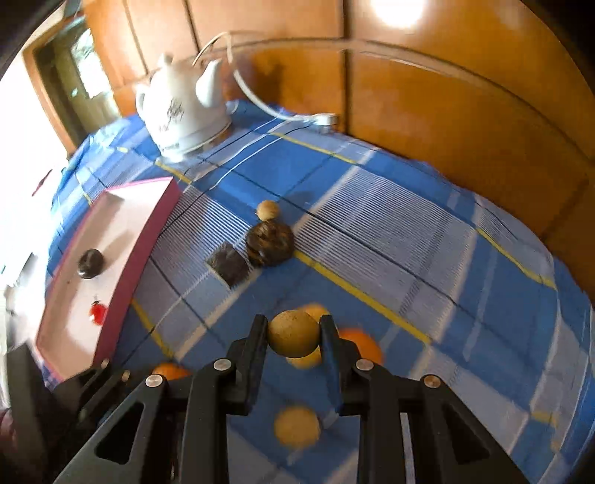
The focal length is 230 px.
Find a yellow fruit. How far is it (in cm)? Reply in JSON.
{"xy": [267, 210], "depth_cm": 22.5}
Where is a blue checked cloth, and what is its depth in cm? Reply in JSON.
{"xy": [459, 295], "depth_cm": 17.6}
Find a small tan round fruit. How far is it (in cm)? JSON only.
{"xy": [294, 333], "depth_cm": 10.4}
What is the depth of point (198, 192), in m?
0.276
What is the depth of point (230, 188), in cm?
27.2
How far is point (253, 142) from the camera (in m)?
0.335
